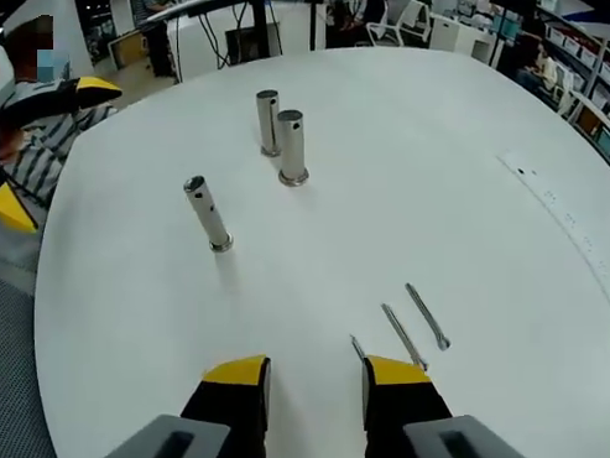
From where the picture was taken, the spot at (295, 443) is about 4.3 in away.
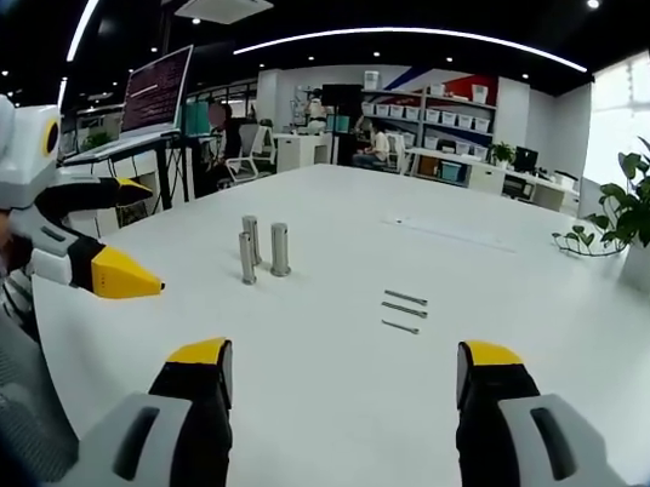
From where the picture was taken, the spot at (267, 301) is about 10.7 in away.
